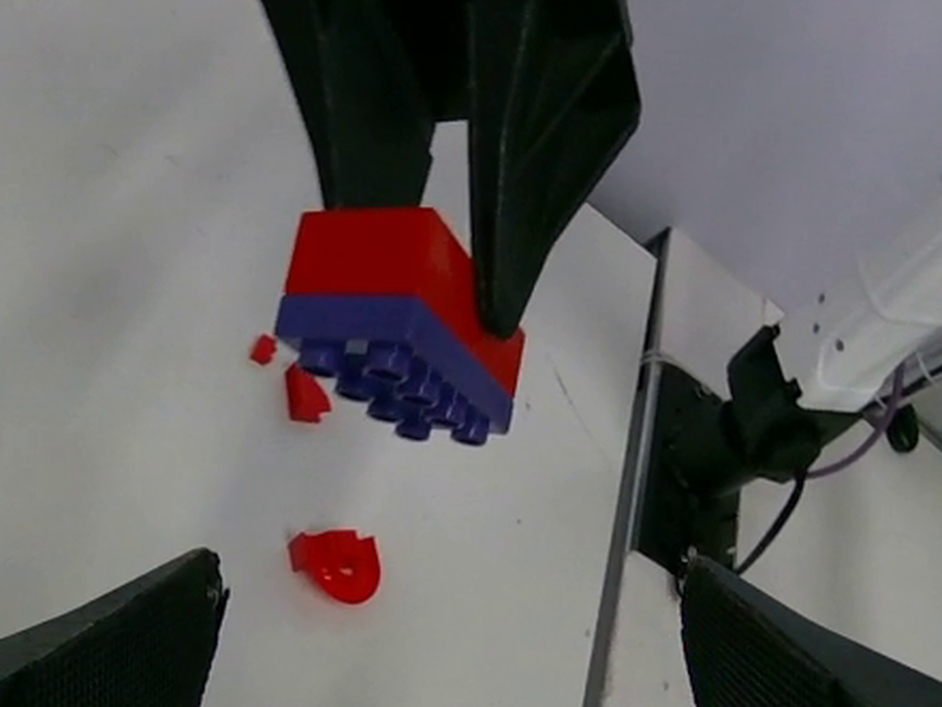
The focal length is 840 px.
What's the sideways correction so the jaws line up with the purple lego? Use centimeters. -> left 1.2
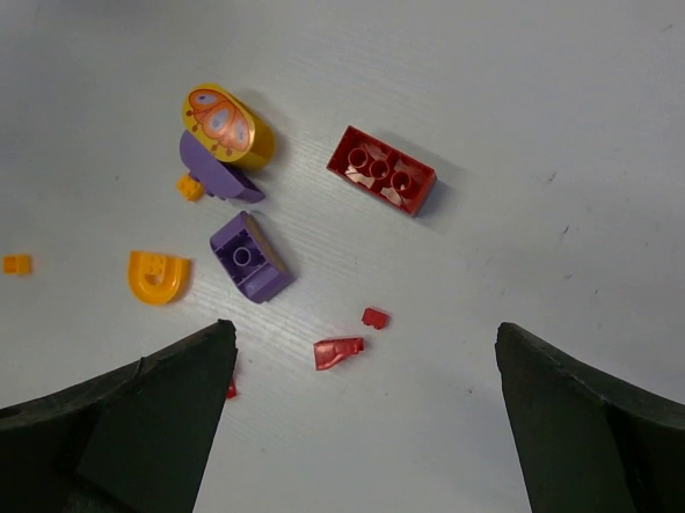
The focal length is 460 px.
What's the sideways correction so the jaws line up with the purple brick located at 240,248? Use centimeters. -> left 9.4
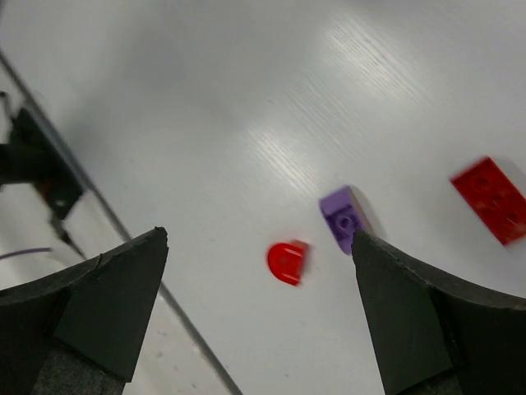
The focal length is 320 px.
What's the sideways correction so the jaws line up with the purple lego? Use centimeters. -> right 7.2
